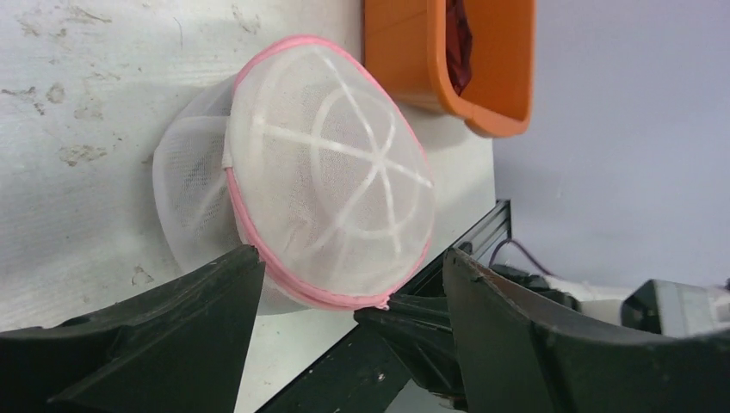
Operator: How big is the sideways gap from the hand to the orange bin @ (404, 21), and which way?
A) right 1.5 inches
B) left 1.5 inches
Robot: A)
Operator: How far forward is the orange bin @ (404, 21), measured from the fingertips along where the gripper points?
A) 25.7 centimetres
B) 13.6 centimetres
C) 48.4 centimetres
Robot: A)
